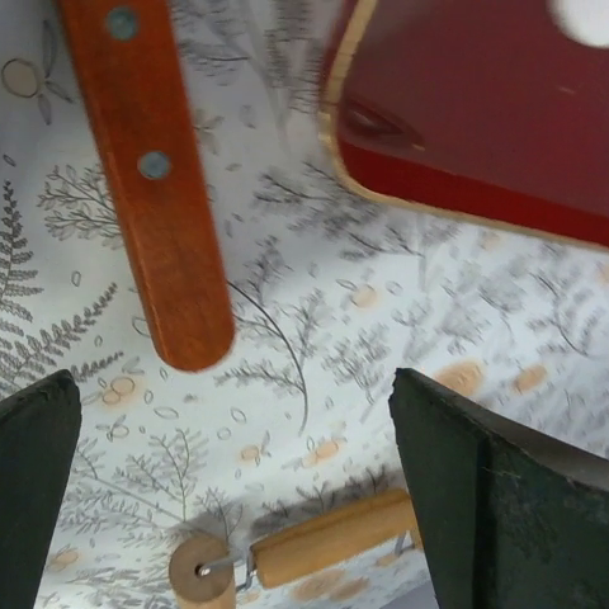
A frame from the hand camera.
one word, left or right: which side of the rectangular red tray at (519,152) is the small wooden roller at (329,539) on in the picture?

Left.

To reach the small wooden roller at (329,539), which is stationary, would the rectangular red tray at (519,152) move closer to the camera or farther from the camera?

Farther.

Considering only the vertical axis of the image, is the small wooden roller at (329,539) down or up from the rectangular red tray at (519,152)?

Down.

